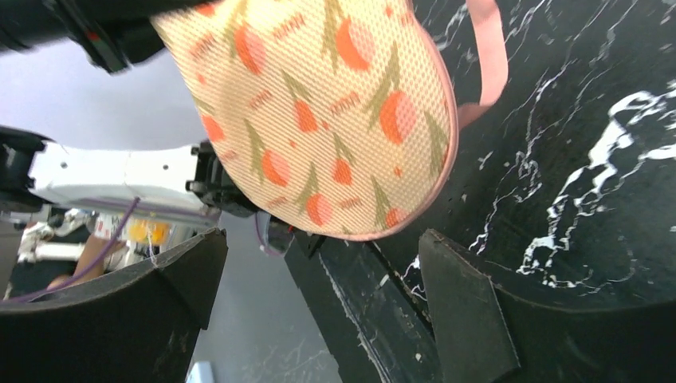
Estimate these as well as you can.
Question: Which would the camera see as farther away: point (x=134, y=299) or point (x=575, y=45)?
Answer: Point (x=575, y=45)

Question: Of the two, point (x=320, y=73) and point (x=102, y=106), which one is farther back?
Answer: Point (x=102, y=106)

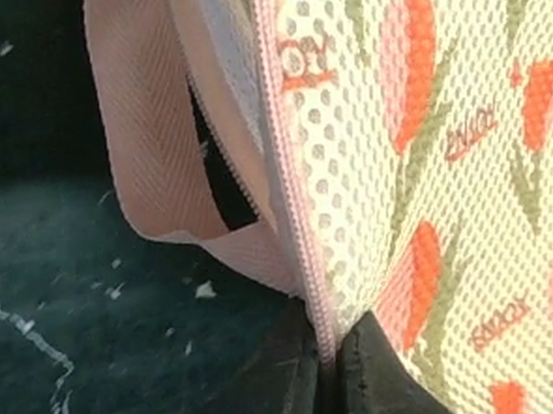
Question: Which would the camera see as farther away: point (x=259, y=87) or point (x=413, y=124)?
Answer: Point (x=413, y=124)

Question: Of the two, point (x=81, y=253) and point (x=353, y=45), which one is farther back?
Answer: Point (x=81, y=253)

